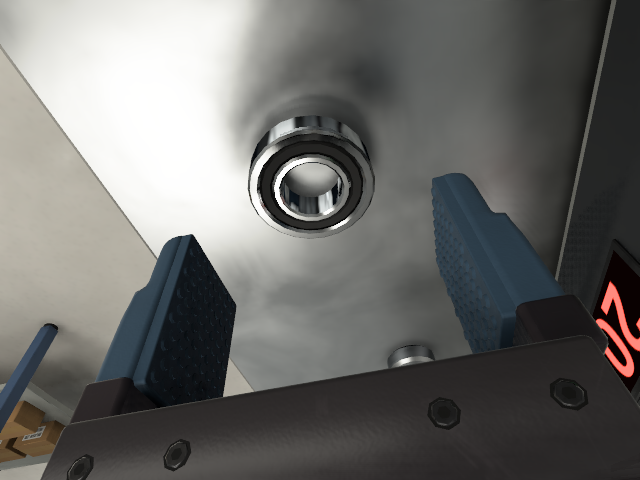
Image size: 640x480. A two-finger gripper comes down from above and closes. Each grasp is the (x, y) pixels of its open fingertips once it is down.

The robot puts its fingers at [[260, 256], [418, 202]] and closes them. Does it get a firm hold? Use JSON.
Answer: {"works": false, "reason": "slips"}

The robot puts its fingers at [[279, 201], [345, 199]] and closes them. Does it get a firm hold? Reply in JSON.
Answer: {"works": false, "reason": "too_narrow"}

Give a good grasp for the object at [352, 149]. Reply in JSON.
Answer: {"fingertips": [[224, 179], [396, 170]]}

